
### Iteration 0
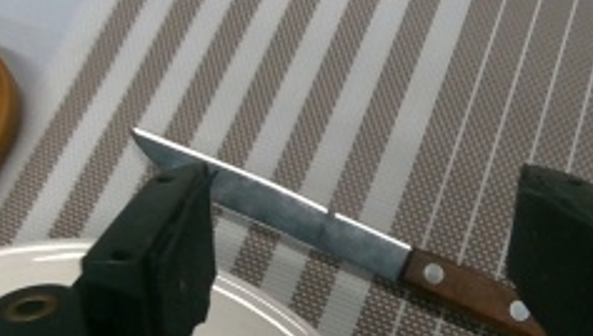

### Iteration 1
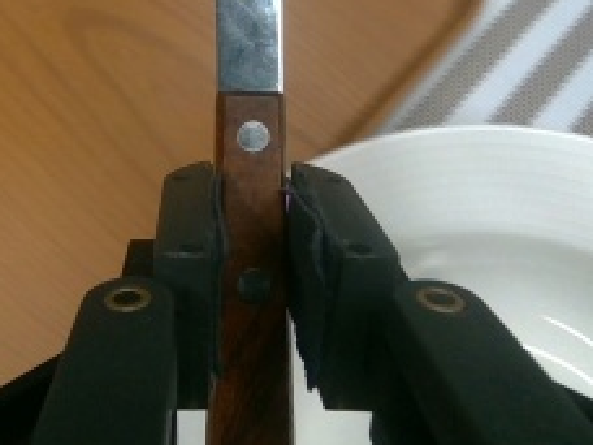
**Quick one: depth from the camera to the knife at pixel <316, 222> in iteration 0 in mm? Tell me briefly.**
186 mm from the camera.

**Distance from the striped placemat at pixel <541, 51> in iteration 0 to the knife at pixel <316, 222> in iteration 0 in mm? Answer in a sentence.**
It's about 106 mm.

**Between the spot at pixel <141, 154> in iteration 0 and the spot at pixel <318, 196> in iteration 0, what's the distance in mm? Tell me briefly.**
Just about 68 mm.

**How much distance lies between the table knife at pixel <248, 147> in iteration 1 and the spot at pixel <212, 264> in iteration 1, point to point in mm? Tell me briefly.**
Best guess: 26 mm.

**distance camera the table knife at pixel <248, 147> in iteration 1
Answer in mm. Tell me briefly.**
94 mm from the camera.

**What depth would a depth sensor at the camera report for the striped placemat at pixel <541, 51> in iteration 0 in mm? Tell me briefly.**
200 mm from the camera.

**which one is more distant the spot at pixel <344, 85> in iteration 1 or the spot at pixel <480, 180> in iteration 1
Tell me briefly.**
Looks like the spot at pixel <344, 85> in iteration 1.

